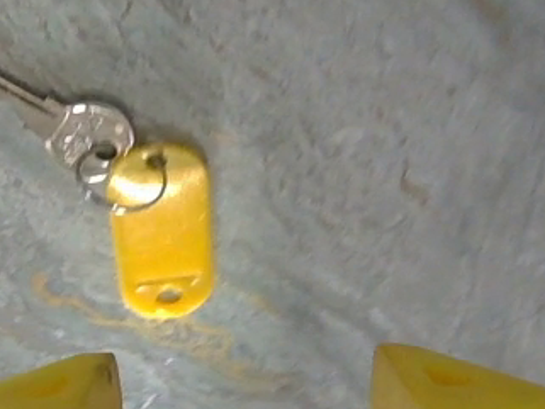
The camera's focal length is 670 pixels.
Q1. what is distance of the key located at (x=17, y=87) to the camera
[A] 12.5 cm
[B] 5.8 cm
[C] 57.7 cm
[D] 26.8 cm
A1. [A]

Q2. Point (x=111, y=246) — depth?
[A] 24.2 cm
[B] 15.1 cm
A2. [B]

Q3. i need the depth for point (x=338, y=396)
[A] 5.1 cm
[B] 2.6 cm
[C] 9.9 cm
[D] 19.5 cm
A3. [D]

